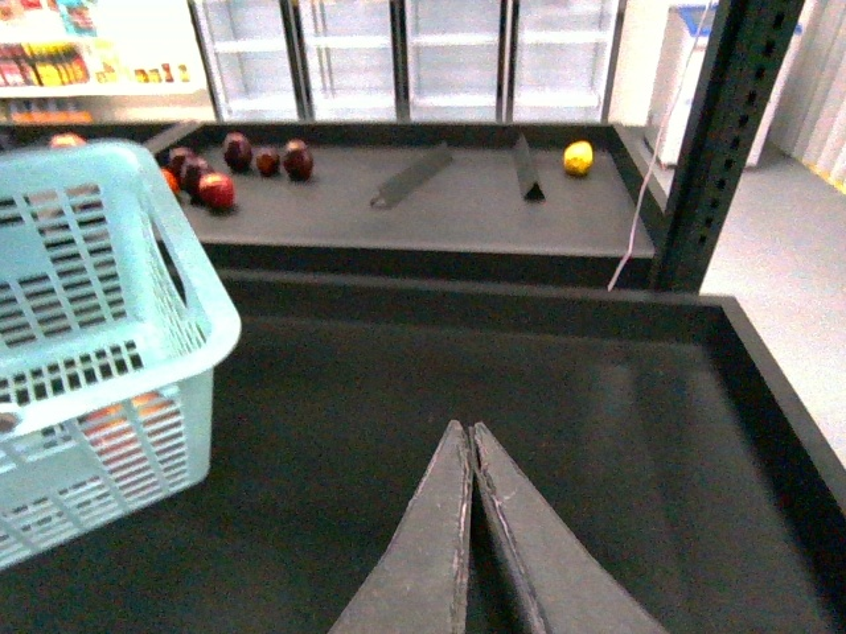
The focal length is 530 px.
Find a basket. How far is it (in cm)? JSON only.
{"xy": [107, 332], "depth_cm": 52.9}
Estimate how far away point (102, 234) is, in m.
0.488
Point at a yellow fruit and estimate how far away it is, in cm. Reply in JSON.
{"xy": [578, 157], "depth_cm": 123.6}
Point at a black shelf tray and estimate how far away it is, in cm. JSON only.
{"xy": [529, 383], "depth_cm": 68.3}
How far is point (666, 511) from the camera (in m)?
0.525
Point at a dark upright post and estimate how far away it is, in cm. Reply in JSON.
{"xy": [721, 147], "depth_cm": 60.6}
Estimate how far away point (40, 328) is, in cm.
49.6
